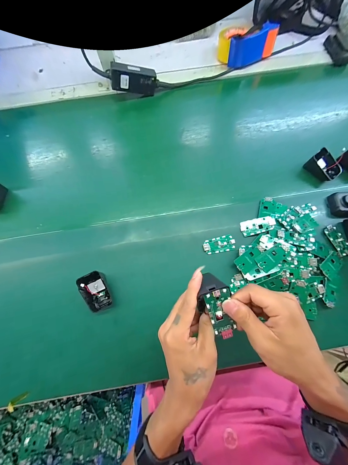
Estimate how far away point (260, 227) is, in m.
0.365
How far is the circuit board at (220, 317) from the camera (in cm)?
22.7
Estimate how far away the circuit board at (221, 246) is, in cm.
36.9
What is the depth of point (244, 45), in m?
0.483
